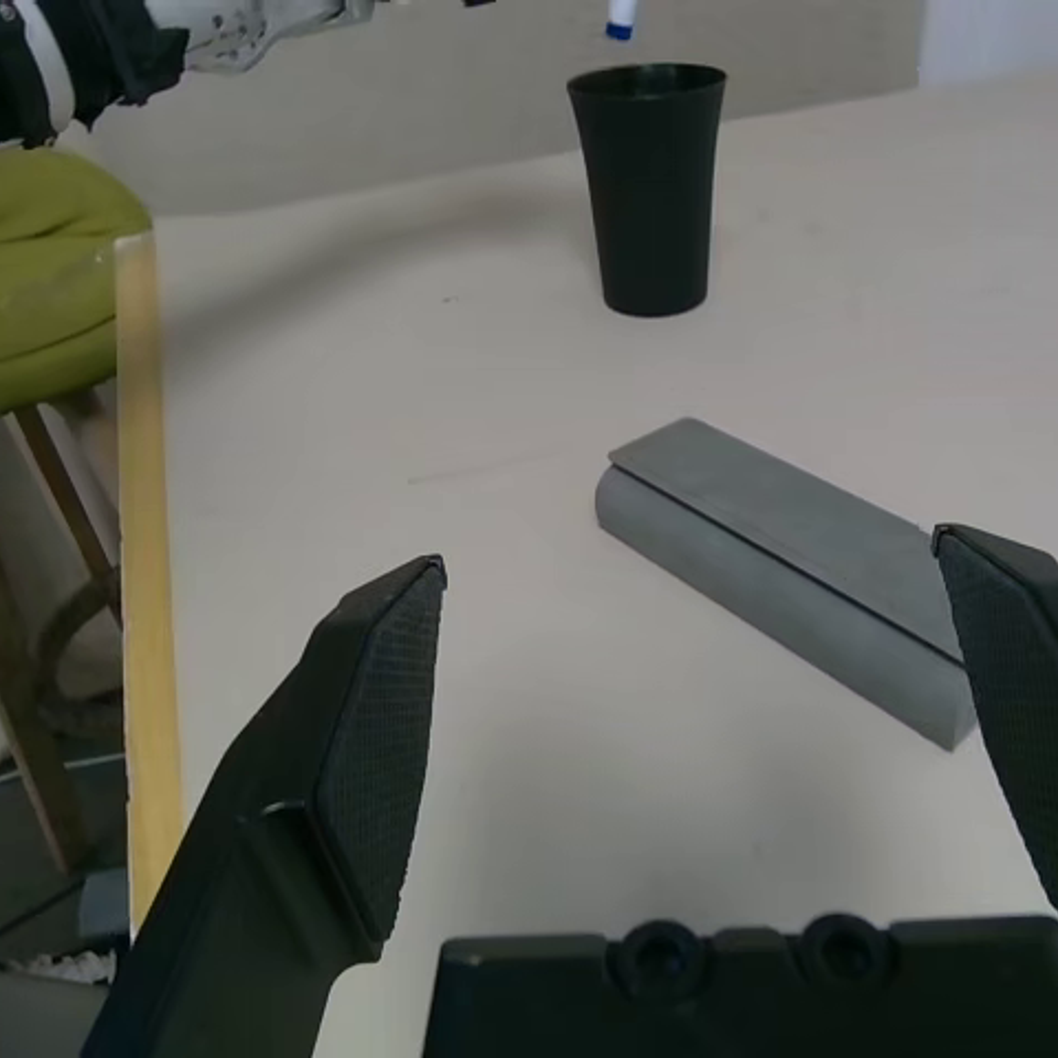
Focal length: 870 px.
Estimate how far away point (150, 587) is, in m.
0.329
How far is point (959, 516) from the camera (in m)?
0.335
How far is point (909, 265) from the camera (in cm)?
53.3
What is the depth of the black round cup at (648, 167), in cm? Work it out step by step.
True size ≈ 13.3 cm
Edge pixels: (648, 67), (648, 316)
Apparent size = 316 - 67 = 249 px
Distance = focal length * true size / apparent size = 870 * 13.3 / 249 = 46.5 cm
